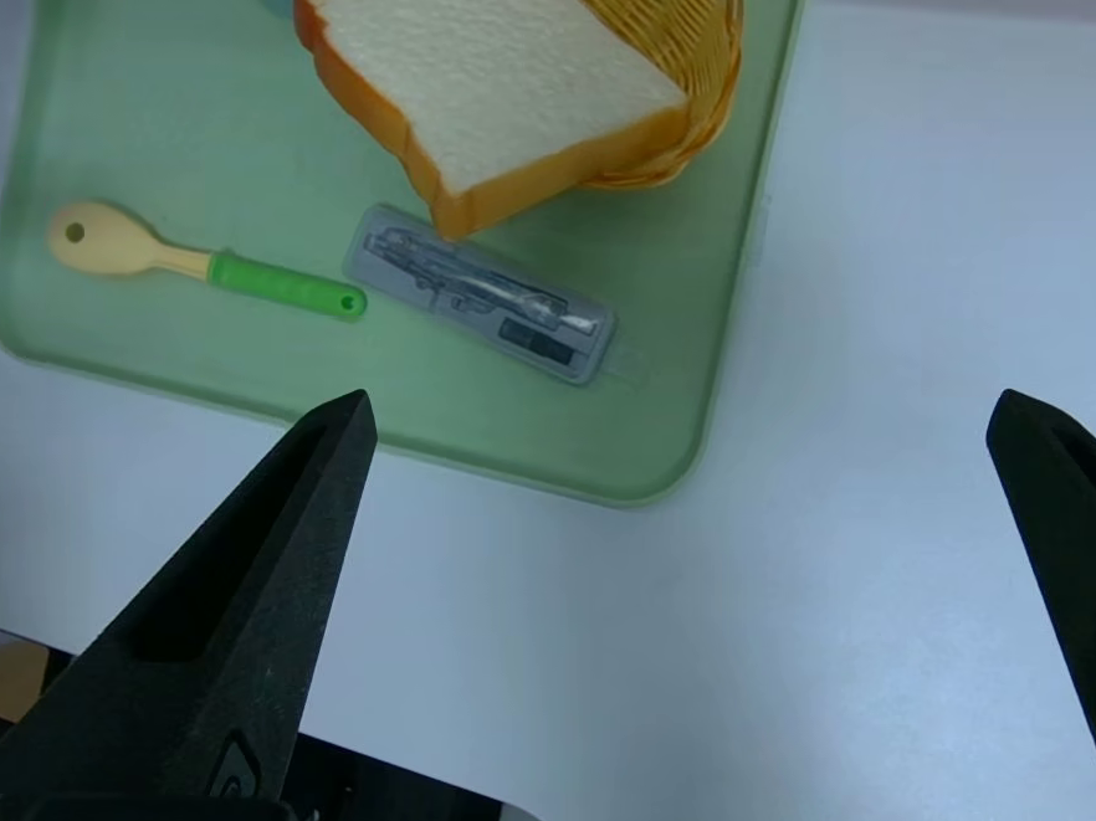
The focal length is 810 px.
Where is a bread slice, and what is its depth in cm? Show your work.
Pixel: (500, 91)
Edge pixels: (358, 119), (687, 119)
Size in the image = 687 - 358 = 329 px
Real size ≈ 11.9 cm
Depth = focal length · real size / size in the image = 810 · 11.9 / 329 = 29.3 cm
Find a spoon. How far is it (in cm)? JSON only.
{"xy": [102, 244], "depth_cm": 38.7}
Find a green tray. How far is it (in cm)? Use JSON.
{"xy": [185, 126], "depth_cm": 39.8}
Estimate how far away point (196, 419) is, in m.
0.395
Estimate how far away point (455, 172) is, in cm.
26.1
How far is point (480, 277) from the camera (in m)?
0.351
